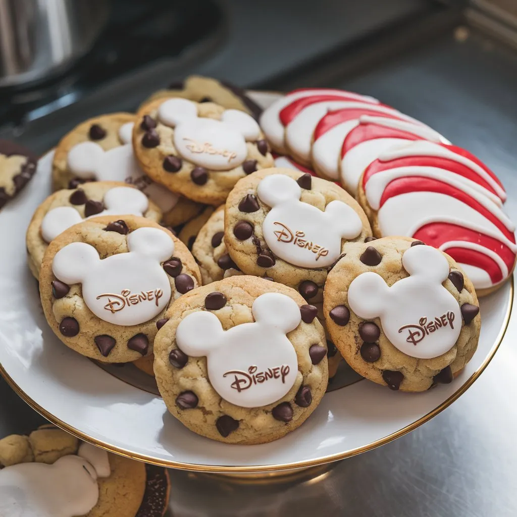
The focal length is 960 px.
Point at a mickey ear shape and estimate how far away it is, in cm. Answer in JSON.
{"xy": [277, 311], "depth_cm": 40.4}
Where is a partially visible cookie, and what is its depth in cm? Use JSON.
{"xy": [241, 360], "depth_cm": 39.6}
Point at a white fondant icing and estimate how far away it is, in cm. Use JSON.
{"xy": [246, 350], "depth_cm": 39.8}
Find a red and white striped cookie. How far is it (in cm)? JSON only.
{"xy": [302, 117], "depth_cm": 50.4}
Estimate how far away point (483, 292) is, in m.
0.446
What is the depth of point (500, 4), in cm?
66.9
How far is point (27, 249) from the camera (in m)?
0.459
